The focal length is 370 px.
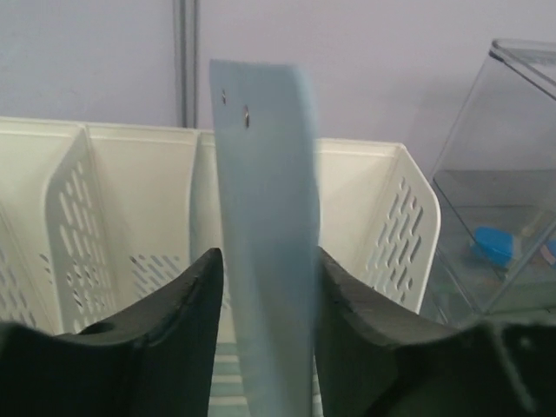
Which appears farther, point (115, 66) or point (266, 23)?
point (266, 23)

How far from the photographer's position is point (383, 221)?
312mm

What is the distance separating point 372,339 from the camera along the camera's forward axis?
0.201ft

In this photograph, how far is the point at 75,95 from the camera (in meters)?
0.40

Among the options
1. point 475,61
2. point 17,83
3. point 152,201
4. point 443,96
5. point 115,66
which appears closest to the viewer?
point 152,201

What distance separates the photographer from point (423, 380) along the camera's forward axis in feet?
0.15

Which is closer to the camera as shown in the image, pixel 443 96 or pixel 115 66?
pixel 115 66

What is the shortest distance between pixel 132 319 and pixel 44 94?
374 millimetres

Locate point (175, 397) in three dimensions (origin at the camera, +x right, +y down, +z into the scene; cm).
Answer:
(-2.0, 3.8, 7.3)

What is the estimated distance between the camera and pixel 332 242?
0.34 m

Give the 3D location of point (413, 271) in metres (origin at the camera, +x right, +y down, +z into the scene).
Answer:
(0.094, 0.044, 0.262)

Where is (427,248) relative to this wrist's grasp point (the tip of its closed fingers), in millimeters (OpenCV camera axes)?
(105, 8, 99)

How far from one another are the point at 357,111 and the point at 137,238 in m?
0.43

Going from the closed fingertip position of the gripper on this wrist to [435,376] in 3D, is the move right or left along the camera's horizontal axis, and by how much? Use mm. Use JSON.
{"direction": "right", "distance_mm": 24}

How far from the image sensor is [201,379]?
0.10 m

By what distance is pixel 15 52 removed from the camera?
0.32 meters

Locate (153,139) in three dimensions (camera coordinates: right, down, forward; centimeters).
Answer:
(-9.1, -5.0, 27.0)

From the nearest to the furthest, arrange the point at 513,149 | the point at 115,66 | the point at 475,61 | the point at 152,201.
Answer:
the point at 152,201 → the point at 513,149 → the point at 115,66 → the point at 475,61

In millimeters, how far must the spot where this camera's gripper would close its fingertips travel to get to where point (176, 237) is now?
201

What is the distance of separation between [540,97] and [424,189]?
0.511 feet

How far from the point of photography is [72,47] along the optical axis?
1.249 feet

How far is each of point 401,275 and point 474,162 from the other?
21.4 cm

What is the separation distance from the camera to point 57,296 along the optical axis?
0.22 m

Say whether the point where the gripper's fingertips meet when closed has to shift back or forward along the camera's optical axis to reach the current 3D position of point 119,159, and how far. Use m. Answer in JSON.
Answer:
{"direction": "forward", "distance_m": 0.124}

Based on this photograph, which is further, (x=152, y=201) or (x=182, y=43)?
(x=182, y=43)

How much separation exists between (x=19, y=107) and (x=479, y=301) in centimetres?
48.4

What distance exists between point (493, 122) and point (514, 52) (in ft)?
0.22
